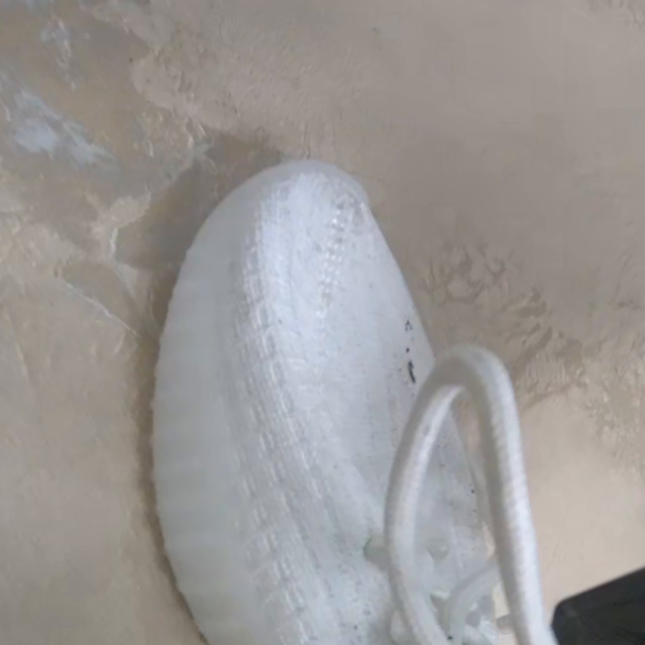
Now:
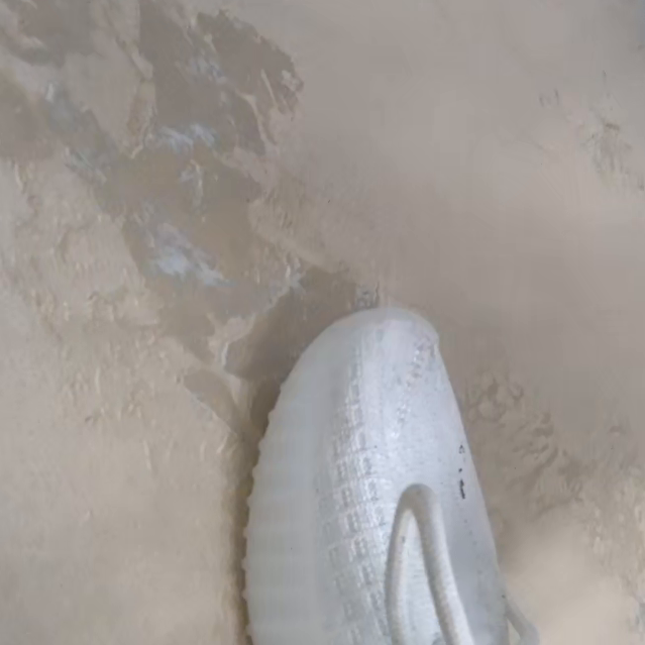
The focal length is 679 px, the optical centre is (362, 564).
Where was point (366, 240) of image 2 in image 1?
[291, 100]
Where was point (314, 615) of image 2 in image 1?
[223, 523]
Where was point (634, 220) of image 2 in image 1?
[640, 63]
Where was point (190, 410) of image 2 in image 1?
[72, 306]
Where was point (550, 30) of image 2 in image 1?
out of view
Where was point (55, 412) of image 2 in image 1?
out of view
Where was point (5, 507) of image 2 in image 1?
out of view
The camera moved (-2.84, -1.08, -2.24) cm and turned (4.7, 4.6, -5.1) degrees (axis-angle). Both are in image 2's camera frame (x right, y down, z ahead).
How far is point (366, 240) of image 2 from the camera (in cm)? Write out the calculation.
Match in image 1: (291, 100)
Lens distortion: small, but non-square pixels can throw off triangulation
Estimated depth: about 23.5 cm
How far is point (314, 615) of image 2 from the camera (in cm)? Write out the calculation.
Match in image 1: (223, 523)
Lens distortion: small
Without the rotation = (223, 523) rotated by (-4.7, -4.6, 5.1) degrees = (167, 564)
Disparity in x = 167 - 314 = -147 px
Pixels from centre = 167 - 362 = -195 px
Depth = (focal length * move right - pixels from centre * move ahead) / disparity = (679 * (-2.84) - (-195) * (-2.24)) / (-147) = (-1928.36 - 436.8) / (-147) = -2365.16 / (-147) = 16.1 cm
